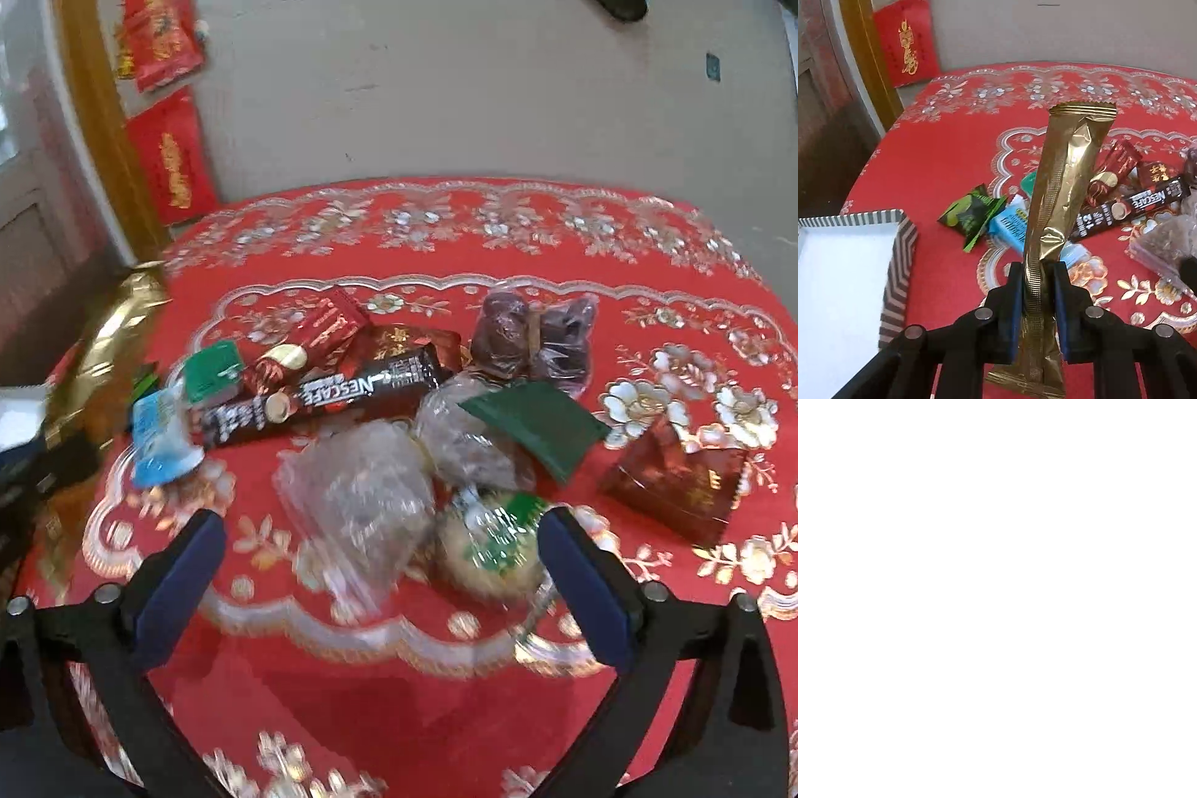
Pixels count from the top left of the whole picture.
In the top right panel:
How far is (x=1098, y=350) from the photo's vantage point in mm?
56

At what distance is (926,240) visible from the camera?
0.745 ft

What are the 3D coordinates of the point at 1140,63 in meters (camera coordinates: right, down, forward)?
(0.357, -0.369, 0.441)

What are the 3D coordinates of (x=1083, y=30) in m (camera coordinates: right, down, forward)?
(0.187, -0.413, 0.420)

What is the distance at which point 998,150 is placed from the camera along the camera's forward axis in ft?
0.961

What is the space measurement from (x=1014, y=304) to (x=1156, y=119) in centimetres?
37.5

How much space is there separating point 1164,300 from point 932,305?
0.205 metres

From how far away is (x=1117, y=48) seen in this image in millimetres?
433

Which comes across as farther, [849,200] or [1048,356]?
[849,200]

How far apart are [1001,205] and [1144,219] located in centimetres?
14.5

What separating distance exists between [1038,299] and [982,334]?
40 mm

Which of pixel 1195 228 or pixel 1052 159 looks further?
pixel 1195 228

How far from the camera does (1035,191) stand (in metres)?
0.119

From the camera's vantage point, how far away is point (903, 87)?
59.8cm

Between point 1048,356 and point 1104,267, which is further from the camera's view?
point 1104,267

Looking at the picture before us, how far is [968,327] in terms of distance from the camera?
0.072 m

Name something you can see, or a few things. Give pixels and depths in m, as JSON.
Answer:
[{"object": "blue packet", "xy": [1011, 229], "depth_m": 0.193}, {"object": "striped tray", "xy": [894, 277], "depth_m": 0.173}, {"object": "green packet", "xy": [972, 213], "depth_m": 0.202}, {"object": "long gold packet", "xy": [1063, 191], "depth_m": 0.114}, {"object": "dark Nescafe stick", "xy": [1127, 209], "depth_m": 0.189}, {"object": "red tablecloth", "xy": [940, 161], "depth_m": 0.301}]

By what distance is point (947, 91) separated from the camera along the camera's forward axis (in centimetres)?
44.8
